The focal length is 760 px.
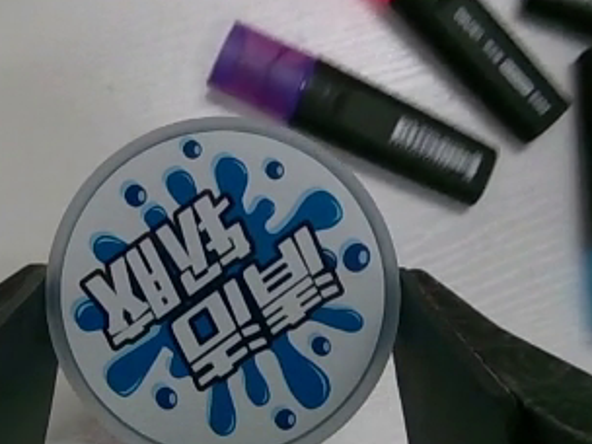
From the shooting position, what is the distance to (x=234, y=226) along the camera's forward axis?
0.14 meters

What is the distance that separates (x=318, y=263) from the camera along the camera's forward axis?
13.7 centimetres

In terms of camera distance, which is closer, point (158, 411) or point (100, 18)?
point (158, 411)

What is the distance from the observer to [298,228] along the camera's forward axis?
0.14 metres

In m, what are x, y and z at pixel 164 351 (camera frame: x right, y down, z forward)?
(-0.024, 0.023, 0.136)

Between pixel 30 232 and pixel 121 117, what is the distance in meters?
0.05

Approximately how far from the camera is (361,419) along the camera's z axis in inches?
10.59

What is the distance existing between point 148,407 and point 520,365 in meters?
0.07

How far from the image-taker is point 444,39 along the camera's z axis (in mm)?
274

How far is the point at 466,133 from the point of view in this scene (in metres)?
0.27

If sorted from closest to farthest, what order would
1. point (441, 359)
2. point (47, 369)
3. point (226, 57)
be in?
point (441, 359), point (47, 369), point (226, 57)

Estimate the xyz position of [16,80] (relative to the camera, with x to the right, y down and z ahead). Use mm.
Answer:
(-101, -51, 269)

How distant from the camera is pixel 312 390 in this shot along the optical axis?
13.7 cm

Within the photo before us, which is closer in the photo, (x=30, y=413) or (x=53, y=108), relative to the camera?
(x=30, y=413)

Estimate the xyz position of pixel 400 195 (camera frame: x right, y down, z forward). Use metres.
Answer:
(0.037, -0.010, 0.279)

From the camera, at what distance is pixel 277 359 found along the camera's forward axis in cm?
13.7

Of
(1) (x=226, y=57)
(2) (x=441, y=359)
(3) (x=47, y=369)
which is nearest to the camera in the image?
(2) (x=441, y=359)

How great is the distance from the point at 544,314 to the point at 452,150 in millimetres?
69

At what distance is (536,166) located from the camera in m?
0.29

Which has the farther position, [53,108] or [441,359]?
[53,108]

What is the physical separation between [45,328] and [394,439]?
0.550 feet
